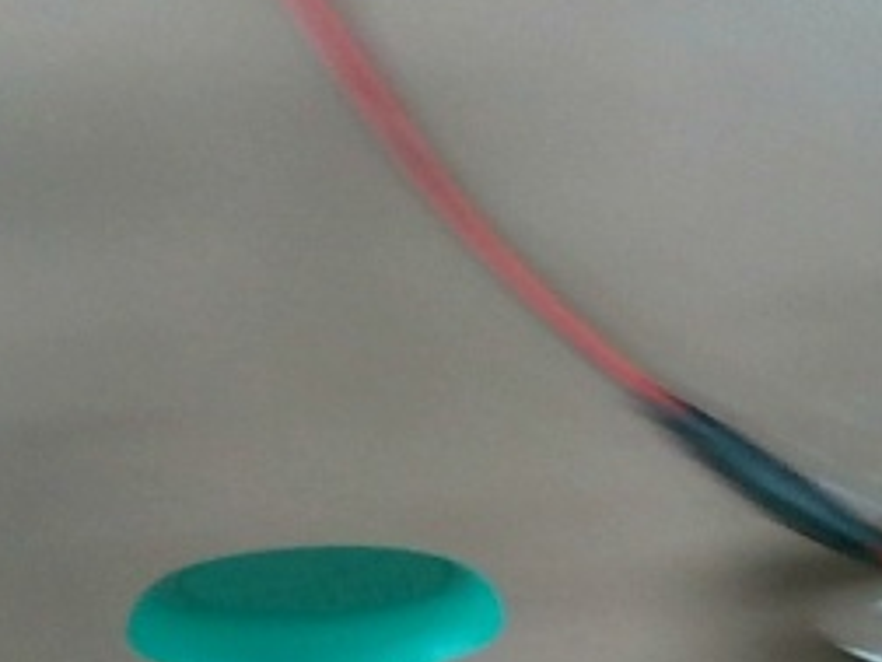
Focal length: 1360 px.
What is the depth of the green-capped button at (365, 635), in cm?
13.5
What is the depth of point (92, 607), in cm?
31.0
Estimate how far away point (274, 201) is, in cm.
28.0
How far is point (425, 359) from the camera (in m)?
0.289
